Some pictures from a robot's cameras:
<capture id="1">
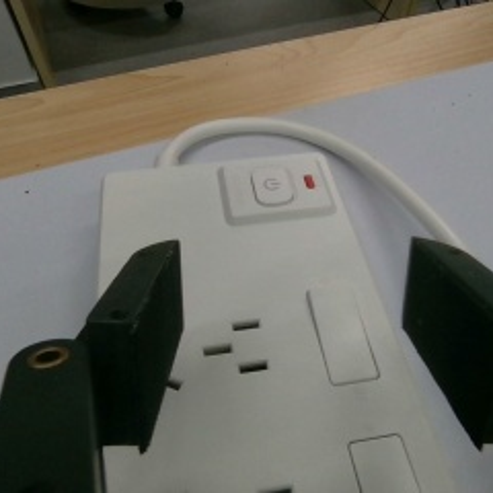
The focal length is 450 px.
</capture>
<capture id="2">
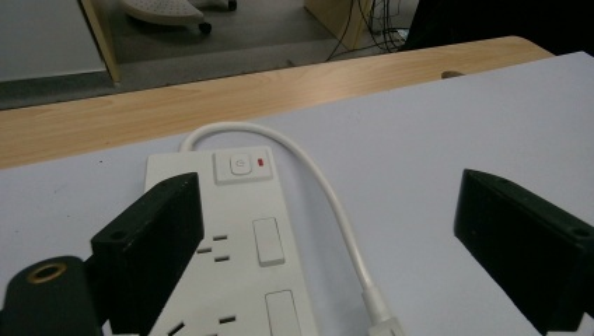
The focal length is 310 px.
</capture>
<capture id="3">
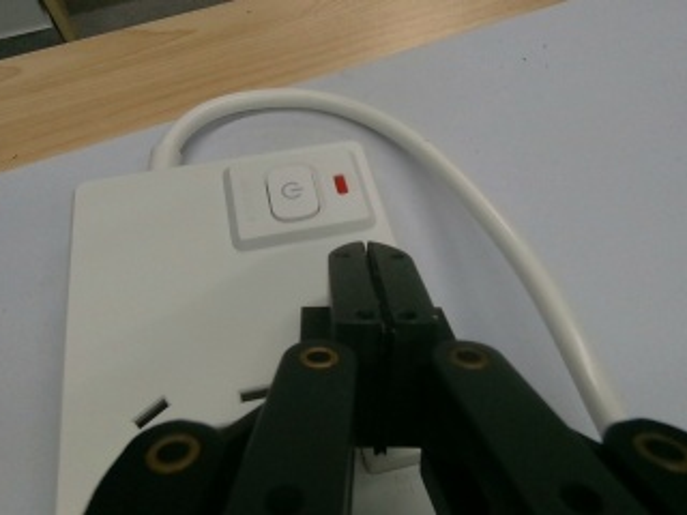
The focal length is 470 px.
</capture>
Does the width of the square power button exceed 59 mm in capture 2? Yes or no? No
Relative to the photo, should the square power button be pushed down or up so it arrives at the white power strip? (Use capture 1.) Down
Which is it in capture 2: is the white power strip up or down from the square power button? Down
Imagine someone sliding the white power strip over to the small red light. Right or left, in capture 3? Right
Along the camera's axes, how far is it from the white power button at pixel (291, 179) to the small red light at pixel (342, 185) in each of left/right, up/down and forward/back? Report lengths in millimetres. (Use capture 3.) Right 15 mm, then down 2 mm, then back 0 mm
